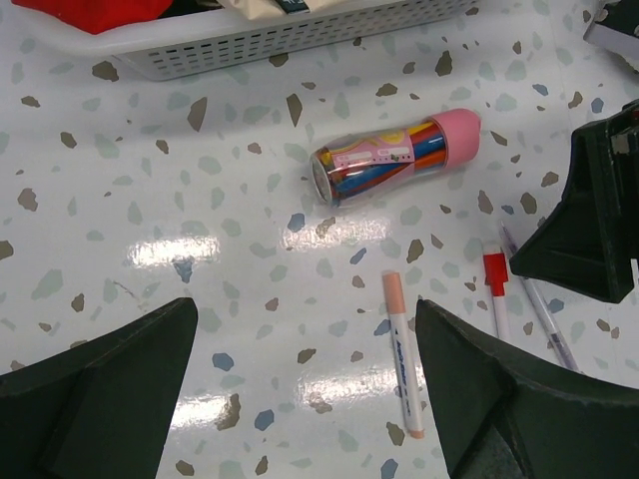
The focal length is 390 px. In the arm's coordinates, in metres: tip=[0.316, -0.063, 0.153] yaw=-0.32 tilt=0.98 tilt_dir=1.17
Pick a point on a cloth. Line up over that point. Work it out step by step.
Cloth: at (94, 17)
Going straight down, the gripper lands at: (288, 301)
Gap right in the image ≈ -0.098 m
Gap up in the image ≈ 0.134 m
Image right, in the arm's axes = (cos(yaw), sin(yaw)) = (cos(-0.32), sin(-0.32)) = (0.949, -0.315)
Image up, in the arm's axes = (-sin(yaw), cos(yaw)) = (0.315, 0.949)
Move = gap right × image right + gap up × image up = -0.098 × (0.949, -0.315) + 0.134 × (0.315, 0.949) = (-0.051, 0.158) m
New position = tip + move = (0.316, -0.063) + (-0.051, 0.158) = (0.265, 0.095) m
Length of the move = √((-0.051)² + 0.158²) = 0.166 m
Lined up before moving (within 0.02 m)? 0.166 ≥ 0.02, so no
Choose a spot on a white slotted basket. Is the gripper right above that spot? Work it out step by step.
White slotted basket: at (174, 40)
Going straight down, the gripper lands at: (288, 301)
Gap right in the image ≈ -0.063 m
Gap up in the image ≈ 0.131 m
Image right, in the arm's axes = (cos(yaw), sin(yaw)) = (cos(-0.32), sin(-0.32)) = (0.949, -0.315)
Image up, in the arm's axes = (-sin(yaw), cos(yaw)) = (0.315, 0.949)
Move = gap right × image right + gap up × image up = -0.063 × (0.949, -0.315) + 0.131 × (0.315, 0.949) = (-0.019, 0.144) m
New position = tip + move = (0.316, -0.063) + (-0.019, 0.144) = (0.297, 0.081) m
Length of the move = √((-0.019)² + 0.144²) = 0.145 m
Lined up (within 0.02 m)? 0.145 ≥ 0.02, so no
